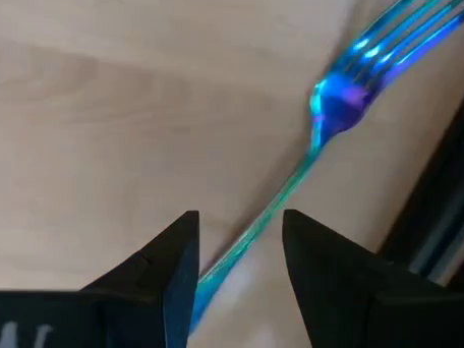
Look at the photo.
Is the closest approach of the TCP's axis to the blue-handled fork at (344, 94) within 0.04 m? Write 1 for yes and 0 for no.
0
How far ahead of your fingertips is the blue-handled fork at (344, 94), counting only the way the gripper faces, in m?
0.036 m
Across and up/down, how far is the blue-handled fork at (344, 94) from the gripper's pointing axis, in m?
right: 0.044 m / up: 0.037 m
